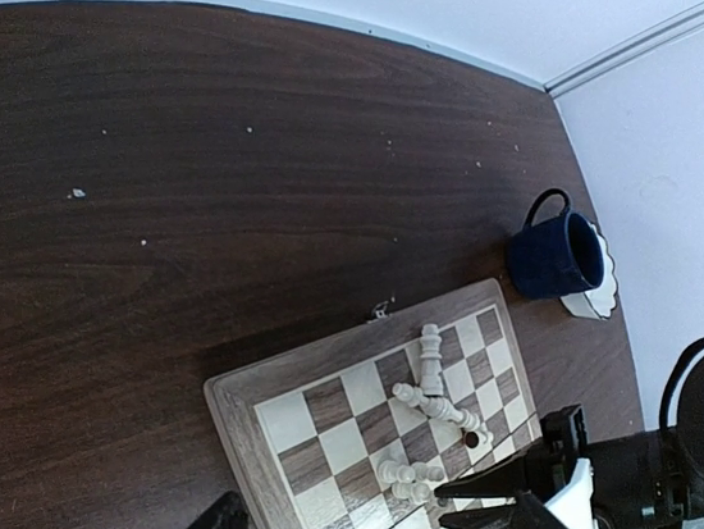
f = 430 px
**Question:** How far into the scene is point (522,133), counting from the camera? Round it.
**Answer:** 0.58 m

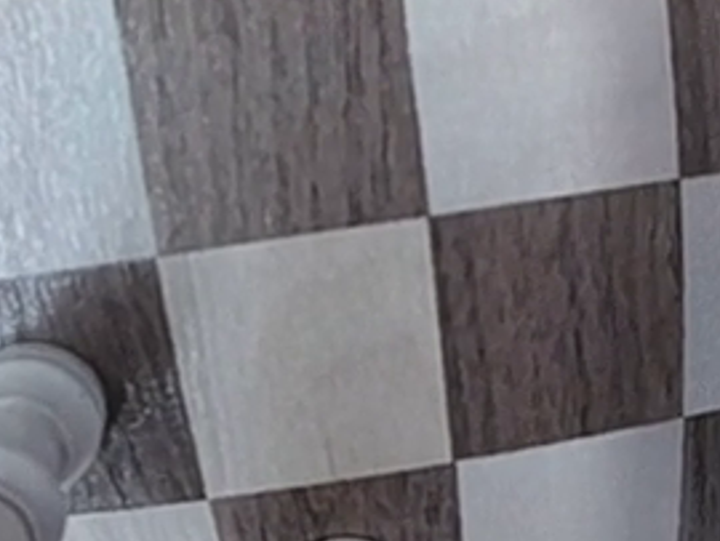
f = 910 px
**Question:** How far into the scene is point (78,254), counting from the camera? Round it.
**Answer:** 0.09 m

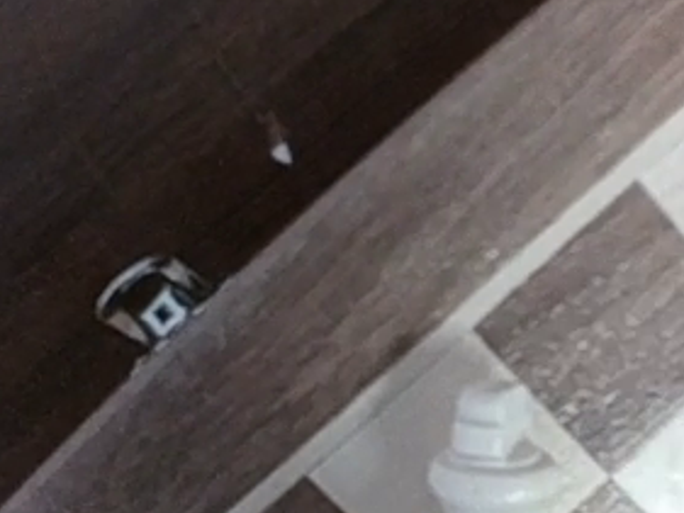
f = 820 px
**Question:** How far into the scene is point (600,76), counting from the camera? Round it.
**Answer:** 0.10 m

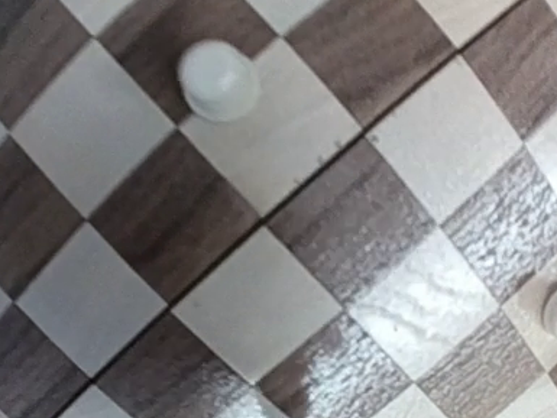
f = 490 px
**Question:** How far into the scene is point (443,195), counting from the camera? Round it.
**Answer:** 0.11 m

